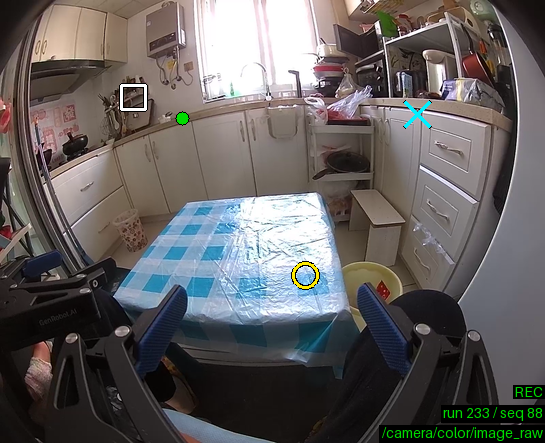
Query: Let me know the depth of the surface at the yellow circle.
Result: Roughly 38.4 cm.
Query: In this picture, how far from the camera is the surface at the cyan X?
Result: Roughly 57.0 cm.
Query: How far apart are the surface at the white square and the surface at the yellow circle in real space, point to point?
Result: Roughly 210.0 cm.
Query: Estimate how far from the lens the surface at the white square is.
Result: Roughly 132.8 cm.
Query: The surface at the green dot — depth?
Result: Roughly 117.0 cm.
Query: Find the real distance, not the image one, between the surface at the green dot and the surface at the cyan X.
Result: Roughly 133.8 cm.
